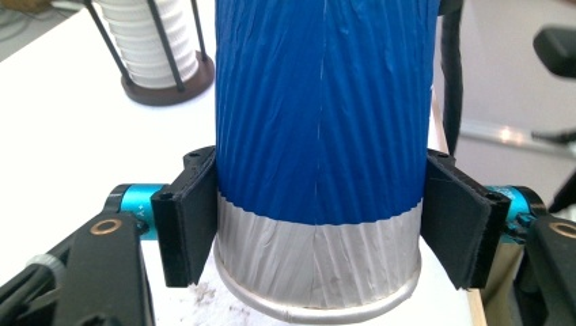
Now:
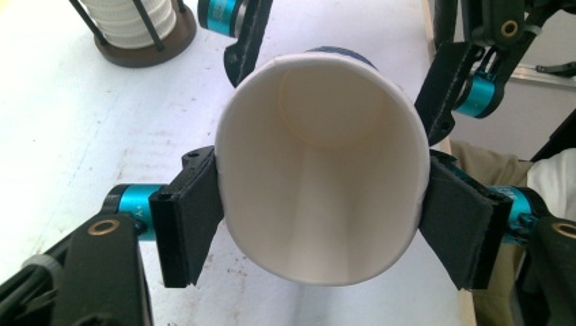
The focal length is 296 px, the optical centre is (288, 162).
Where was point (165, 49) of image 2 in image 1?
[185, 90]
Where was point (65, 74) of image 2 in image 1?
[89, 108]
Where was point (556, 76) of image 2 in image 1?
[551, 144]
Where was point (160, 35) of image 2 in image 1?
[182, 78]
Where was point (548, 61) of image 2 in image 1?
[542, 127]
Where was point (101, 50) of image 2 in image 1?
[126, 90]
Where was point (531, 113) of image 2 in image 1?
[532, 176]
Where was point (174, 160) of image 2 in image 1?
hidden
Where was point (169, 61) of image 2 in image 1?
[187, 101]
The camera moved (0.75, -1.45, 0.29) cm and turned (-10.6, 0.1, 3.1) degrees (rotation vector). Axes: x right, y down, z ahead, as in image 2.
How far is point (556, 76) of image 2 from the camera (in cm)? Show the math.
Match in image 1: (551, 144)
Lens distortion: small
With the camera's turn undone = (551, 144) rotated by (10.6, -0.1, -3.1) degrees = (556, 73)
Parallax in y = 73 - 76 = -3 px, too small to triangulate
Depth by eye: about 99.0 cm
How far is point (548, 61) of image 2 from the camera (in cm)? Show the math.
Match in image 1: (542, 127)
Lens distortion: small
With the camera's turn undone = (542, 127) rotated by (10.6, -0.1, -3.1) degrees = (549, 55)
Parallax in y = 55 - 61 = -6 px, too small to triangulate
Depth by eye: about 103.3 cm
